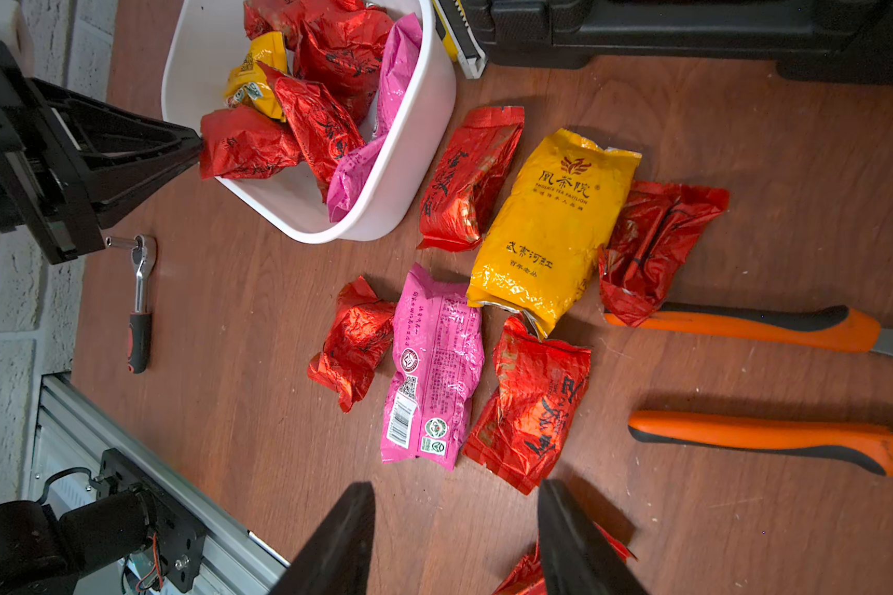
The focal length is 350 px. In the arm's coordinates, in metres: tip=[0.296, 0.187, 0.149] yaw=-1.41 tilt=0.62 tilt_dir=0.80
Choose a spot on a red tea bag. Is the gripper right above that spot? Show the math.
Red tea bag: at (518, 436)
Going straight down, the gripper lands at: (537, 406)
Offset right in the picture: about -0.012 m
Offset up in the picture: about -0.018 m
Picture right, in the arm's axes = (cos(yaw), sin(yaw)) = (cos(-1.41), sin(-1.41)) = (0.160, -0.987)
Picture up, in the arm's axes = (-sin(yaw), cos(yaw)) = (0.987, 0.160)
Move = offset right * picture right + offset up * picture up = -0.012 * (0.160, -0.987) + (-0.018) * (0.987, 0.160) = (-0.020, 0.009) m
Goal = tip + move = (0.296, 0.187) + (-0.020, 0.009) = (0.276, 0.196) m
Distance to move = sqrt((-0.020)^2 + 0.009^2) = 0.022 m
Lined up (within 0.02 m)? 0.022 >= 0.02, so no
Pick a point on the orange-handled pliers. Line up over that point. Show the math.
Orange-handled pliers: at (836, 328)
Going straight down, the gripper lands at: (537, 406)
Offset right in the picture: about 0.130 m
Offset up in the picture: about 0.044 m
Picture right, in the arm's axes = (cos(yaw), sin(yaw)) = (cos(-1.41), sin(-1.41)) = (0.160, -0.987)
Picture up, in the arm's axes = (-sin(yaw), cos(yaw)) = (0.987, 0.160)
Move = offset right * picture right + offset up * picture up = 0.130 * (0.160, -0.987) + 0.044 * (0.987, 0.160) = (0.064, -0.121) m
Goal = tip + move = (0.296, 0.187) + (0.064, -0.121) = (0.360, 0.066) m
Distance to move = sqrt(0.064^2 + (-0.121)^2) = 0.137 m
Lined up before moving (within 0.02 m)? 0.137 >= 0.02, so no
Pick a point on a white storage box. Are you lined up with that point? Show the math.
White storage box: at (210, 45)
Going straight down, the gripper lands at: (537, 406)
Offset right in the picture: about -0.286 m
Offset up in the picture: about 0.266 m
Picture right, in the arm's axes = (cos(yaw), sin(yaw)) = (cos(-1.41), sin(-1.41)) = (0.160, -0.987)
Picture up, in the arm's axes = (-sin(yaw), cos(yaw)) = (0.987, 0.160)
Move = offset right * picture right + offset up * picture up = -0.286 * (0.160, -0.987) + 0.266 * (0.987, 0.160) = (0.217, 0.325) m
Goal = tip + move = (0.296, 0.187) + (0.217, 0.325) = (0.513, 0.512) m
Distance to move = sqrt(0.217^2 + 0.325^2) = 0.391 m
Lined up (within 0.02 m)? 0.391 >= 0.02, so no
